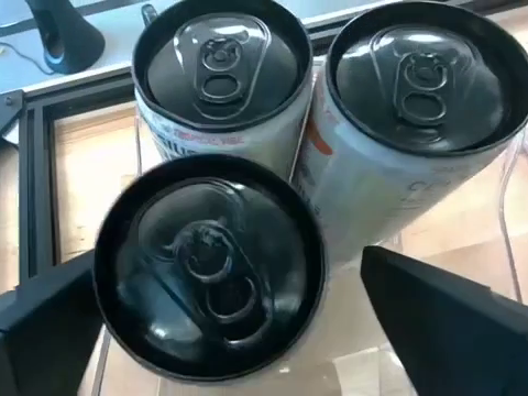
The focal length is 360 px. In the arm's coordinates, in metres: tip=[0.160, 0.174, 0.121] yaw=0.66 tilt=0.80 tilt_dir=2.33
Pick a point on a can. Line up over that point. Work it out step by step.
Can: pixel (209, 274)
Where the gripper would land: (244, 263)
Gap right in the picture ~ -0.007 m
Gap up in the picture ~ -0.009 m
Picture right, in the arm's axes = (cos(yaw), sin(yaw)) = (cos(0.66), sin(0.66)) = (0.790, 0.613)
Picture up, in the arm's axes = (-sin(yaw), cos(yaw)) = (-0.613, 0.790)
Move = gap right * picture right + gap up * picture up = -0.007 * (0.790, 0.613) + (-0.009) * (-0.613, 0.790) = (0.000, -0.011) m
New position = tip + move = (0.160, 0.174) + (0.000, -0.011) = (0.160, 0.163) m
Length of the move = sqrt(0.000**2 + (-0.011)**2) = 0.011 m
Lined up to begin with (within 0.02 m)? 0.011 < 0.02, so yes
